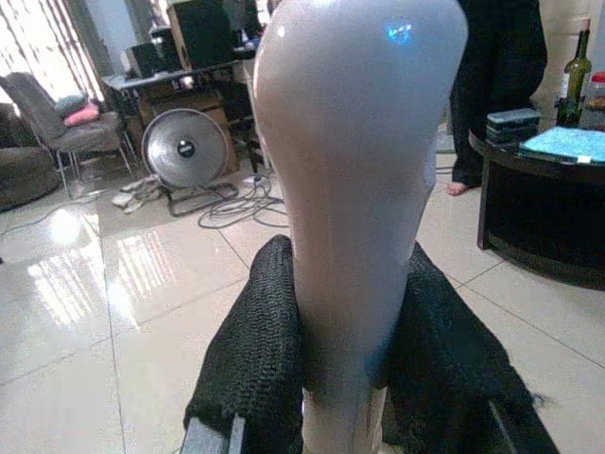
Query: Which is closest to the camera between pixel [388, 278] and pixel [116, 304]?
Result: pixel [388, 278]
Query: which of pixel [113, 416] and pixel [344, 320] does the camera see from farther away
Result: pixel [113, 416]
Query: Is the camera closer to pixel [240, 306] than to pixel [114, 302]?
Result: yes
